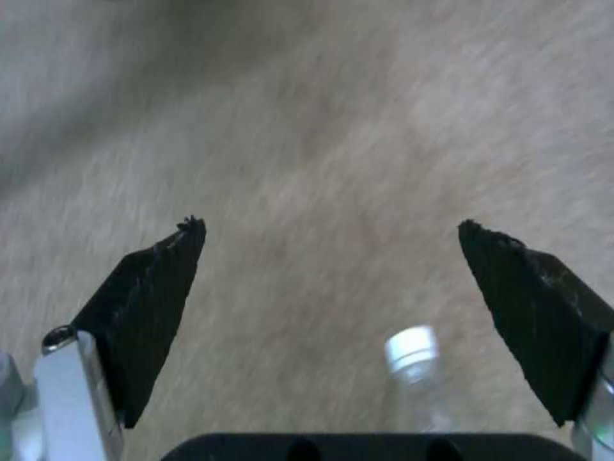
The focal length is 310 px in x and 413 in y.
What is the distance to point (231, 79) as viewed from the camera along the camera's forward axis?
1.071 ft

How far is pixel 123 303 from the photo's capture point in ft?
0.259

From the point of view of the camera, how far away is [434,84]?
0.314 m

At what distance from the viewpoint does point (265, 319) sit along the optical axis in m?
0.240

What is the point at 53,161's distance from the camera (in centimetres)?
30.1

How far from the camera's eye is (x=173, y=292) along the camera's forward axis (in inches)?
4.05

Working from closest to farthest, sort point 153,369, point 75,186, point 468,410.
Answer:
1. point 153,369
2. point 468,410
3. point 75,186

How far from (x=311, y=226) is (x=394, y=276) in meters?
0.074

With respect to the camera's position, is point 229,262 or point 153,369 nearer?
point 153,369

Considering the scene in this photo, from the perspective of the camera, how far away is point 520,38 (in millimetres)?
334

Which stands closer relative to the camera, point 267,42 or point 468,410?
point 468,410

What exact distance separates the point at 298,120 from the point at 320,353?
166mm

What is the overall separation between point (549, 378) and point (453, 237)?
18.4 centimetres

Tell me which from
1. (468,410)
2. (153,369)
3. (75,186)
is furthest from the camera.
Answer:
(75,186)

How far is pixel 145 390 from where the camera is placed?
86 millimetres

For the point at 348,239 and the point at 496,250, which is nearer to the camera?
the point at 496,250

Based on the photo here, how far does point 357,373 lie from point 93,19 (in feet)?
1.381

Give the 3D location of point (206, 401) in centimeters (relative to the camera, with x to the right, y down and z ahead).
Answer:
(-7.4, 9.3, 22.8)

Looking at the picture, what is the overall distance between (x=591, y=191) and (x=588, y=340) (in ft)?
0.886

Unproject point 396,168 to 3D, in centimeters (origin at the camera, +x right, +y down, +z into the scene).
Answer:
(7.9, -4.2, 28.0)

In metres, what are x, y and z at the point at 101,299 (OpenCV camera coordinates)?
(-0.053, 0.013, 0.079)

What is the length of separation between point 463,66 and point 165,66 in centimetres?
31.7

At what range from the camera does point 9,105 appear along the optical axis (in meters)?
0.325
